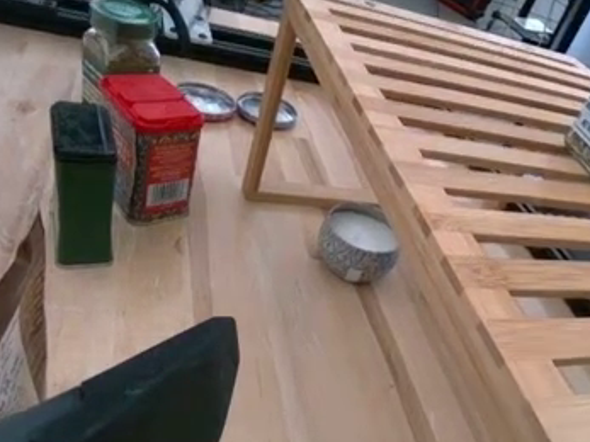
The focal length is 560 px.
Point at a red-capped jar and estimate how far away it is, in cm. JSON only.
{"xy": [155, 118], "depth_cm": 34.2}
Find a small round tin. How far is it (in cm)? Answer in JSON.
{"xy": [223, 109], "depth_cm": 53.6}
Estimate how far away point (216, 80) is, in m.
0.59
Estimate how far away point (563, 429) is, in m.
0.14
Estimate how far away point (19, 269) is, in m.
0.17
